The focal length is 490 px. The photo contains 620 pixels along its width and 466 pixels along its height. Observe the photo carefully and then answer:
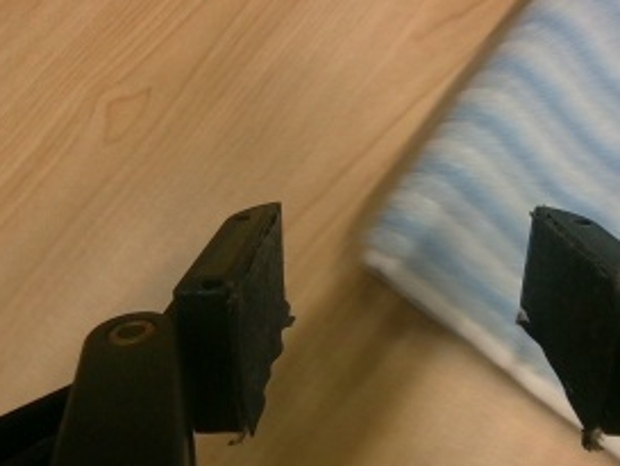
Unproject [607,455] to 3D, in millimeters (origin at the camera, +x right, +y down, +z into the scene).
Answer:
(87, 65, 135)

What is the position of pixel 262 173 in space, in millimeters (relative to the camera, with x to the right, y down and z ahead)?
(-14, -18, 155)

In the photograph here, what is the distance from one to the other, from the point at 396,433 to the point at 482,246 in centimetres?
6.0

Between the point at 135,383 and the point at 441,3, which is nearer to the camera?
the point at 135,383

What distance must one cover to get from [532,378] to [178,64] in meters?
0.146

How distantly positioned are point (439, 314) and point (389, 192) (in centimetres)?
4.0

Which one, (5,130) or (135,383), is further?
(5,130)

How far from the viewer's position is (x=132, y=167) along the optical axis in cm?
15.9

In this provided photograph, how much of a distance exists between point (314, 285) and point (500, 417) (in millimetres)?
67

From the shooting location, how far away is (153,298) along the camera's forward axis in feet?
0.499

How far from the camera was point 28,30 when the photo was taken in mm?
168

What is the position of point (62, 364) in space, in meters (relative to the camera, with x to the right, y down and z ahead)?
(-0.072, 0.038, 0.152)

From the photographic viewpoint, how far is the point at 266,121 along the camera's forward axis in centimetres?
15.7

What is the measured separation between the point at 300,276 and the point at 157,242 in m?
0.045

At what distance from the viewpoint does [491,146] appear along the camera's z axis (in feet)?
0.490

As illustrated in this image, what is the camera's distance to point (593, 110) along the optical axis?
0.148 metres

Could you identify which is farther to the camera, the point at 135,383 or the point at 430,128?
the point at 430,128

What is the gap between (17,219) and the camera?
0.159m

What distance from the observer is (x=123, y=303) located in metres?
0.153

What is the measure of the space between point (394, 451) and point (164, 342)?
0.096 m

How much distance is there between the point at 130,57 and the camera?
16.4 cm
